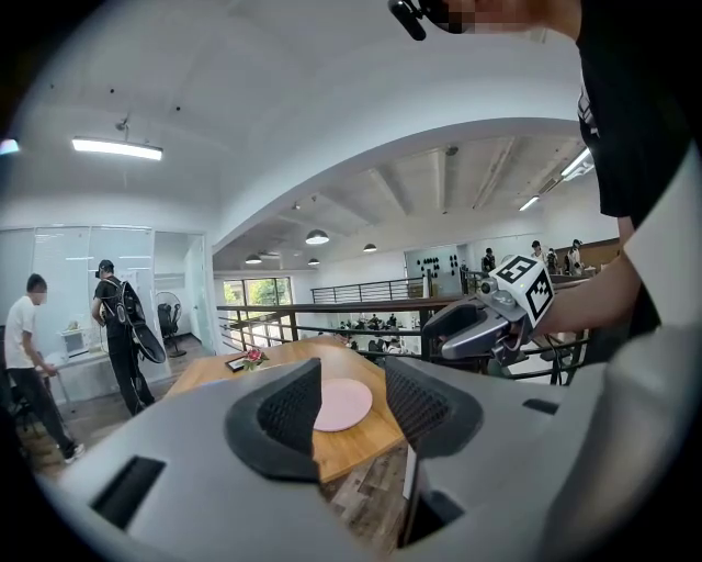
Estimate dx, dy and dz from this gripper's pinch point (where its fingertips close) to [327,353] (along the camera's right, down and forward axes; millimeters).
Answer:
(-148, 366, 793)

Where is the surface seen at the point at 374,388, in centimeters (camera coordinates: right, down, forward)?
(8.6, 40.2, 55.7)

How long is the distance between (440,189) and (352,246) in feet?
13.929

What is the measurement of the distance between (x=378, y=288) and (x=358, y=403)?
694.1 cm

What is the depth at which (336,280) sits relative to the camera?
7863 millimetres

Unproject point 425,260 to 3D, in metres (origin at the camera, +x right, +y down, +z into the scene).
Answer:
(3.381, -0.954, 7.248)

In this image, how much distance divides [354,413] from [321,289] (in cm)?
781.3

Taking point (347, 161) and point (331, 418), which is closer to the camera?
point (331, 418)

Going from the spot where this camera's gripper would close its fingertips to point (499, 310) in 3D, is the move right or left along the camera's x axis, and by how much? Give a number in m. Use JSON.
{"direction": "right", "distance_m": 0.195}

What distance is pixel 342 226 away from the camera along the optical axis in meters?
6.323

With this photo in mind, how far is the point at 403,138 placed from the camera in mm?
972

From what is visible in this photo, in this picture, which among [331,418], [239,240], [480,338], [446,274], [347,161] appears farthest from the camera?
[446,274]

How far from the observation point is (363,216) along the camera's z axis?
222.43 inches

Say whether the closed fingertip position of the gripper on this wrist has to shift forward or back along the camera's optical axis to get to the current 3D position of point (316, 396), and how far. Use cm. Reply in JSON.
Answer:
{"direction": "back", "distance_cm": 2.3}

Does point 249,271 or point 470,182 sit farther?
point 249,271

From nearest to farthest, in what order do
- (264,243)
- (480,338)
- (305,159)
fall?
(480,338), (305,159), (264,243)

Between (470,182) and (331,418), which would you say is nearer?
(331,418)

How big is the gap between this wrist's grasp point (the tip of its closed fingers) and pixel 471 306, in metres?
0.215

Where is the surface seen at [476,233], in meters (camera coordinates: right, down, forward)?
(4.955, -1.913, 5.537)

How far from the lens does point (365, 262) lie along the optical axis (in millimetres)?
7367

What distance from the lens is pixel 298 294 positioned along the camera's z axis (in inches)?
295.60

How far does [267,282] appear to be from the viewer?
673.8 cm

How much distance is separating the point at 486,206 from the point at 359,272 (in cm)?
607.7

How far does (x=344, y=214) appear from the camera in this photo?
5.382 m

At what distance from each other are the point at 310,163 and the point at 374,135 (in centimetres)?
65.3

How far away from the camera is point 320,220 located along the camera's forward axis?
5502mm

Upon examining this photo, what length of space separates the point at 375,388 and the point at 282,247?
697.4 cm
